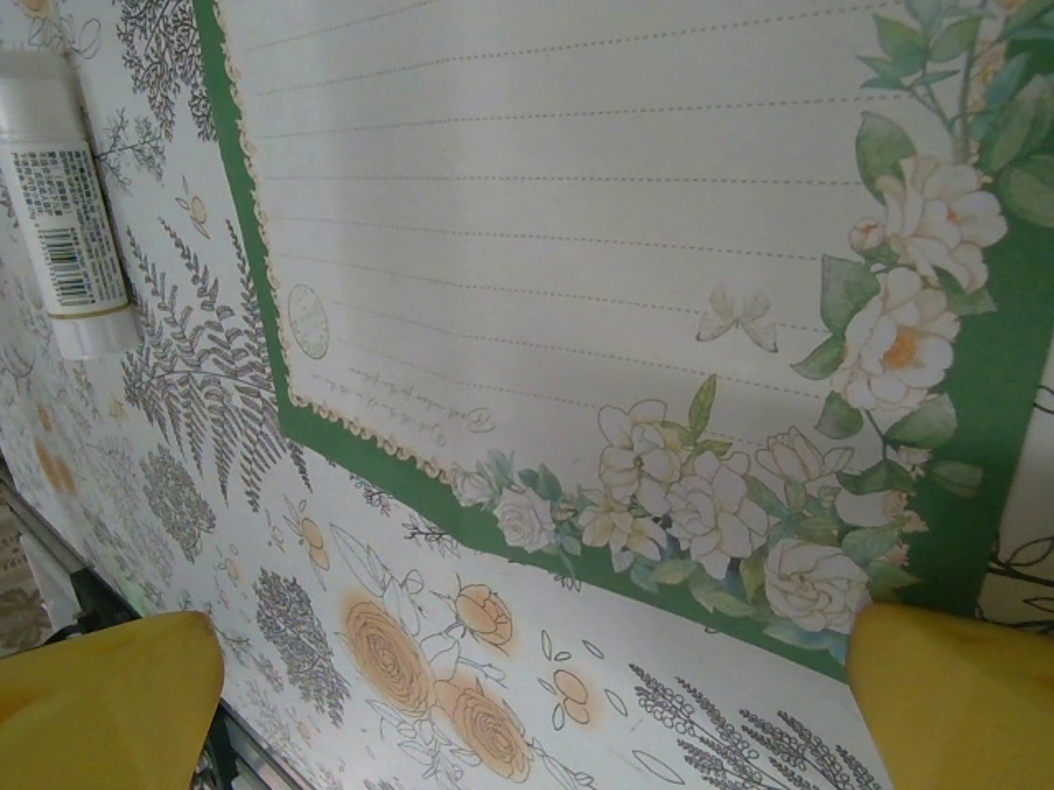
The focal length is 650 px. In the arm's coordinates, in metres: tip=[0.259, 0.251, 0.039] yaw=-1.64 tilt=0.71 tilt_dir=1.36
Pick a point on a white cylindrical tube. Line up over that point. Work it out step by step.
White cylindrical tube: at (45, 155)
Going straight down, the gripper lands at: (642, 552)
Offset right in the picture ≈ -0.207 m
Offset up in the picture ≈ 0.071 m
Picture right, in the arm's axes = (cos(yaw), sin(yaw)) = (cos(-1.64), sin(-1.64)) = (-0.069, -0.998)
Picture up, in the arm's axes = (-sin(yaw), cos(yaw)) = (0.998, -0.069)
Move = offset right · picture right + offset up · picture up = -0.207 · (-0.069, -0.998) + 0.071 · (0.998, -0.069) = (0.085, 0.202) m
Goal = tip + move = (0.259, 0.251) + (0.085, 0.202) = (0.344, 0.453) m
Length of the move = √(0.085² + 0.202²) = 0.219 m
Lined up before the move (within 0.02 m)? 0.219 ≥ 0.02, so no
